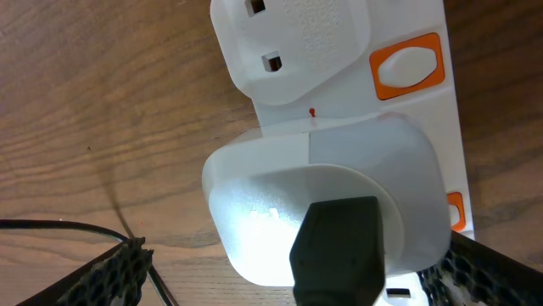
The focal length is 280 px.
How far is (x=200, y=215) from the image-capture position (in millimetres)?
165

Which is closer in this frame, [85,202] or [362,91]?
[362,91]

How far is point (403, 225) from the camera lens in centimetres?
6.4

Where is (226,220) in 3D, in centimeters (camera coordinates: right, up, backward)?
(-1.3, -2.1, -8.3)

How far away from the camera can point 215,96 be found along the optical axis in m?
0.14

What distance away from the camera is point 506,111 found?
99mm

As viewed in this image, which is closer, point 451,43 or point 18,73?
point 451,43

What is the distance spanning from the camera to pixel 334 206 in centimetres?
6.3

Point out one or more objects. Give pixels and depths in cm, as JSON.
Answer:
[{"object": "black plug", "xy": [334, 246], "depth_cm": 4.9}, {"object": "orange switch", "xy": [410, 65], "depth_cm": 8.3}, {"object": "white adapter", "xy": [271, 187], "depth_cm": 7.2}]

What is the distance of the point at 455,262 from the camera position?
2.94 inches

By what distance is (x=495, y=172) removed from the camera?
0.11 meters

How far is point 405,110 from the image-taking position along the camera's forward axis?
0.286 ft

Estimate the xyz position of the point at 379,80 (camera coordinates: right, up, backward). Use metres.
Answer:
(0.034, 0.022, -0.085)

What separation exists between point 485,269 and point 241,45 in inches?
3.63

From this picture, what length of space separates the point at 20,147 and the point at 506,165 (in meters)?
0.29

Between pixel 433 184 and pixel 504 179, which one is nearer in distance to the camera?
pixel 433 184

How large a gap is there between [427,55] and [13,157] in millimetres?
272

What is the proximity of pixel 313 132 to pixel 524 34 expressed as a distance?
81 mm
